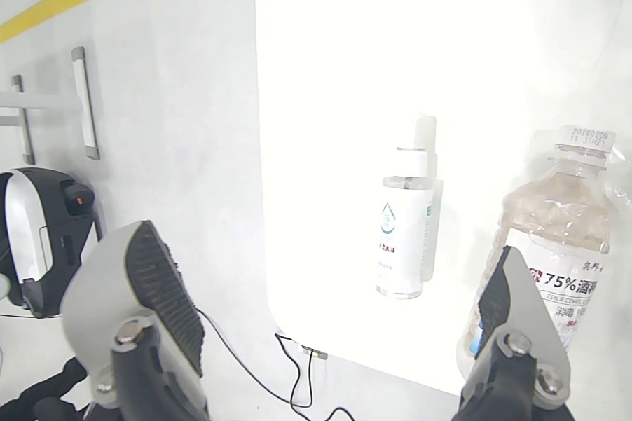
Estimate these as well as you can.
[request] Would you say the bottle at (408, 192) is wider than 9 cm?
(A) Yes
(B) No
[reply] B
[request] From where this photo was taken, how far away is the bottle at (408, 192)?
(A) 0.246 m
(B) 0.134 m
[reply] A
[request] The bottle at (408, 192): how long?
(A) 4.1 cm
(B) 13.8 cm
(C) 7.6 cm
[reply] B
